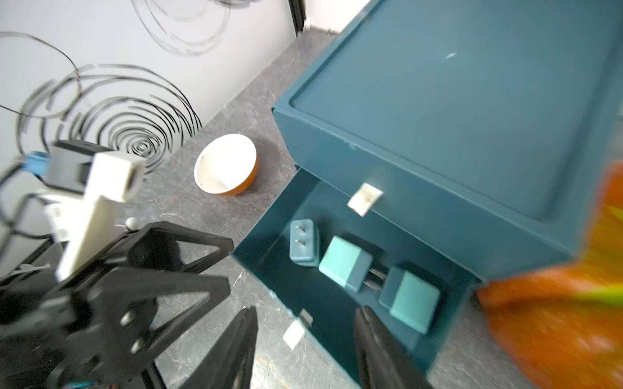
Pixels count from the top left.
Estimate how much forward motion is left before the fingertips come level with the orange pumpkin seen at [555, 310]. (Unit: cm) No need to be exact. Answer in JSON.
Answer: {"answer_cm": 5}
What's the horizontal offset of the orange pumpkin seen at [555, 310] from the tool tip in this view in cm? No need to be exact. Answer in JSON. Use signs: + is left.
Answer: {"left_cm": -19}
